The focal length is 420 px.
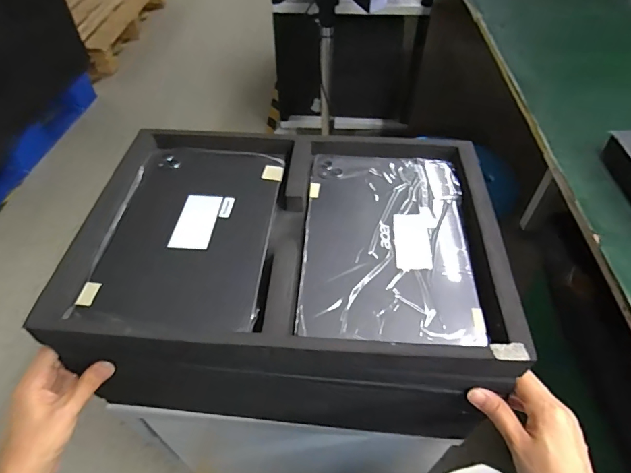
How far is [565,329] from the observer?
2.109 feet

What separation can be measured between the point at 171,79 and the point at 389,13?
133.4 cm

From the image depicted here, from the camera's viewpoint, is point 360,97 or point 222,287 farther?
point 360,97

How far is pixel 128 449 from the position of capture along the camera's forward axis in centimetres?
97.3

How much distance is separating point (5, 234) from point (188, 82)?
1.151 meters

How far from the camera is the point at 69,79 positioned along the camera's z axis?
5.770 feet

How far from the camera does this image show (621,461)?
550 mm

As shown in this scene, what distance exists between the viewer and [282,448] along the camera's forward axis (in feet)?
3.105

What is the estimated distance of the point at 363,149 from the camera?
0.531m

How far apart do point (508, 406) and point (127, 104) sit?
214.7 cm

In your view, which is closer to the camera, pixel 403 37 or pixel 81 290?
pixel 81 290

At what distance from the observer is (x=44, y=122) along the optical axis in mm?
1709

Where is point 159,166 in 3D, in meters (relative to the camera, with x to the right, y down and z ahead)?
(-0.195, -0.088, 0.520)

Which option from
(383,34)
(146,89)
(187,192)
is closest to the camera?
(187,192)

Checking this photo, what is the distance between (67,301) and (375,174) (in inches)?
14.00

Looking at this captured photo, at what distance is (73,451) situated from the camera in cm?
94.6

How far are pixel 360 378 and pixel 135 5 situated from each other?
2630mm

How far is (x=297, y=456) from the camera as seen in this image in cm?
92.8

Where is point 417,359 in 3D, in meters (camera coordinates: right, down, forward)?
(0.085, 0.102, 0.347)

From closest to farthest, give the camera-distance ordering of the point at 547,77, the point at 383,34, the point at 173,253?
the point at 173,253 → the point at 547,77 → the point at 383,34

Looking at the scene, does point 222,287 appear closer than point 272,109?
Yes

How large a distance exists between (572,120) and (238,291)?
1.830ft

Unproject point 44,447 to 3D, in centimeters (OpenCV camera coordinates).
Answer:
(-23.9, 18.6, 36.8)
